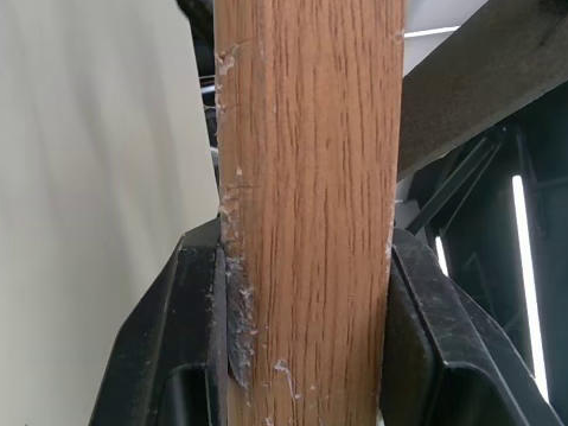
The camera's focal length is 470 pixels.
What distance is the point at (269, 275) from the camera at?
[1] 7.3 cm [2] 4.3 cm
1
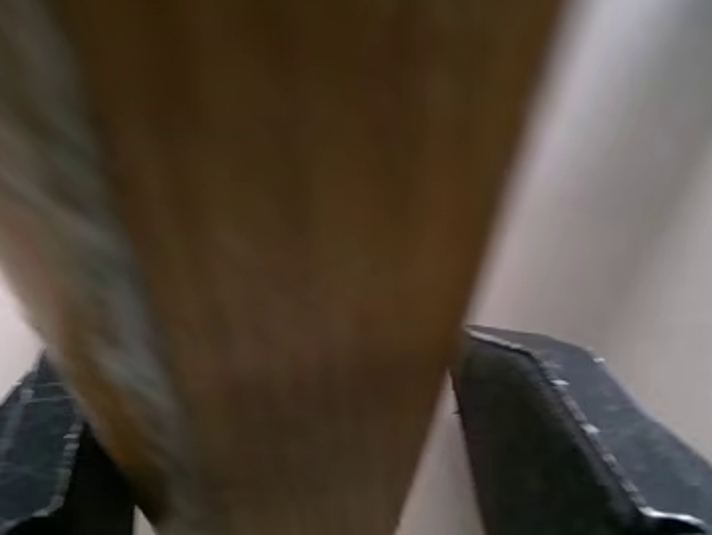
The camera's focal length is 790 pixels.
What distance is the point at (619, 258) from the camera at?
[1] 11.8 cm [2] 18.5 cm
1
